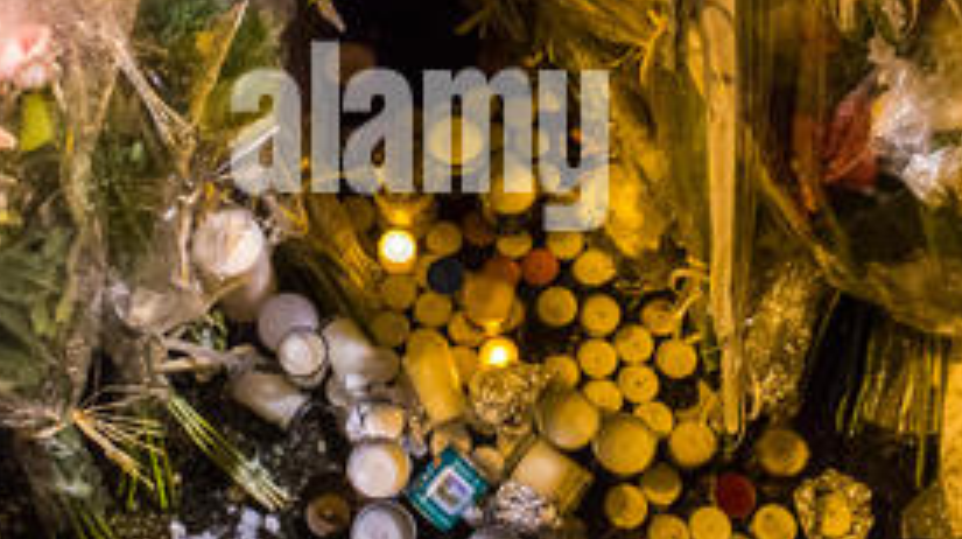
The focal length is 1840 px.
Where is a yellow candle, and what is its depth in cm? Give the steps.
Location: (435, 376)
Edge pixels: (418, 334), (449, 421)
Size in pixels = sqrt((449 - 418)**2 + (421 - 334)**2) = 92 px
Physical size ~ 6.9 cm
Distance from the camera = focal length * physical size / size in pixels = 1840 * 6.9 / 92 = 138.0 cm
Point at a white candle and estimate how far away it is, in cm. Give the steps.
Location: (236, 260)
Edge pixels: (222, 211), (250, 320)
Size in pixels = sqrt((250 - 222)**2 + (320 - 211)**2) = 113 px
Physical size ~ 7.8 cm
Distance from the camera = focal length * physical size / size in pixels = 1840 * 7.8 / 113 = 127.0 cm
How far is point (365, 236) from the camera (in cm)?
139.1
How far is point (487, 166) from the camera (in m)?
1.39
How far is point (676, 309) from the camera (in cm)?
136.6
